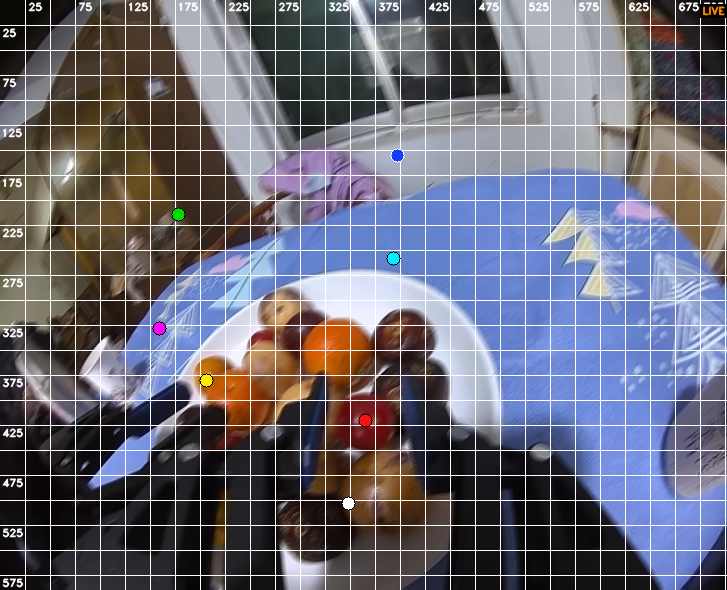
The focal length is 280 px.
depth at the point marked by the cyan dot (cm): 28.5
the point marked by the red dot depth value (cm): 12.3
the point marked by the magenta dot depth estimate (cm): 38.6
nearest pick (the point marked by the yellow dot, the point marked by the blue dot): point marked by the yellow dot
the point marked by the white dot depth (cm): 10.5
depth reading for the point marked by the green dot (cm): 90.7
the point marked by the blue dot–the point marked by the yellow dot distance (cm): 111.6
